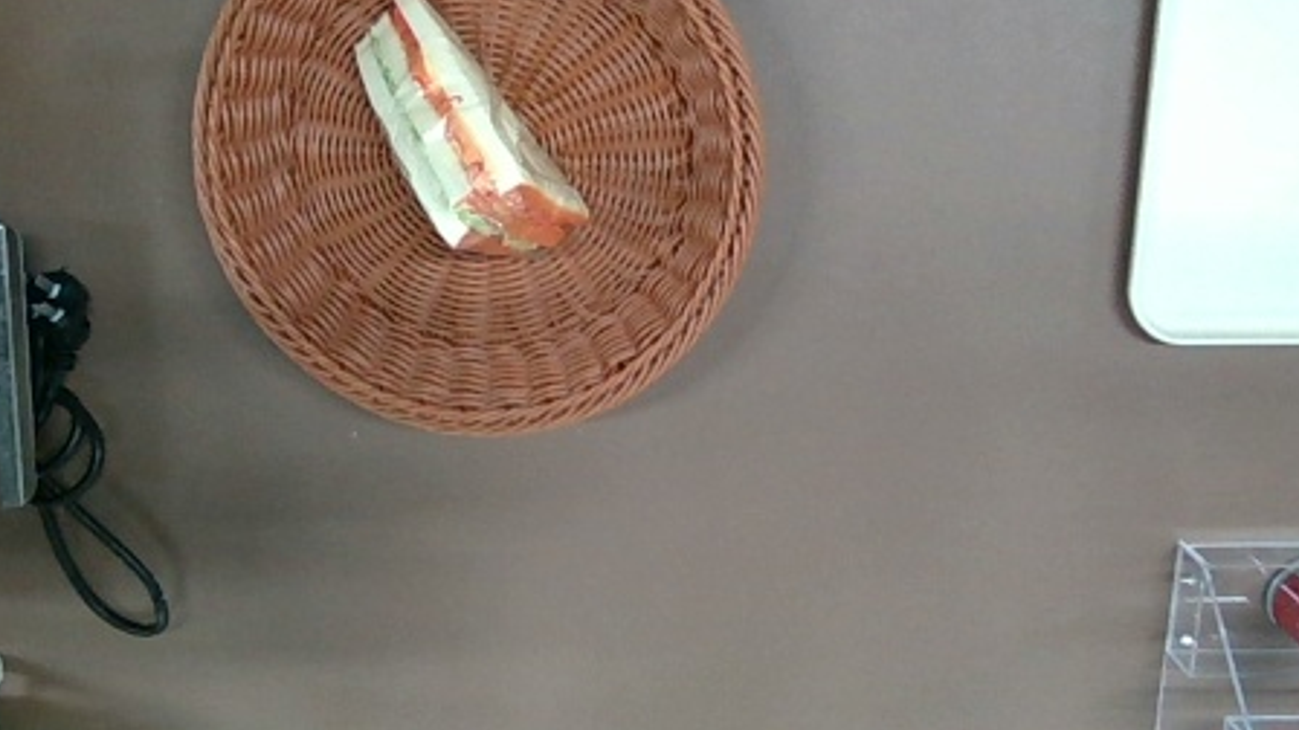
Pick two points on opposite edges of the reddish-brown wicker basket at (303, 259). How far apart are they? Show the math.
Actual size ≈ 29.0 cm
Opposite edges: (192, 146), (761, 146)
Size in the image = 761 - 192 = 569 px
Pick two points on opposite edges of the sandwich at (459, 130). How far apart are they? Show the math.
Actual size ≈ 5.8 cm
Opposite edges: (404, 173), (500, 99)
Size in the image = √((500 - 404)² + (173 - 99)²) = 121 px
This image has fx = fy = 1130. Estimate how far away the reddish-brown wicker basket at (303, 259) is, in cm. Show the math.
Distance from the camera = focal length × actual size / size in the image = 1130 × 29.0 / 569 = 57.6 cm
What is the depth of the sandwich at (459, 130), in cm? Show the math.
Distance from the camera = focal length × actual size / size in the image = 1130 × 5.8 / 121 = 54.2 cm
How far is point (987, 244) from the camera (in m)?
0.644
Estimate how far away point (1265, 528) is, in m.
0.689
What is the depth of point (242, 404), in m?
0.668
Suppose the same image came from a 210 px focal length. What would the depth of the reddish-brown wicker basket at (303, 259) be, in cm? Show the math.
Distance from the camera = focal length × actual size / size in the image = 210 × 29.0 / 569 = 10.7 cm
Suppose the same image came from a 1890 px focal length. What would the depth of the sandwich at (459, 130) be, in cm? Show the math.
Distance from the camera = focal length × actual size / size in the image = 1890 × 5.8 / 121 = 90.6 cm
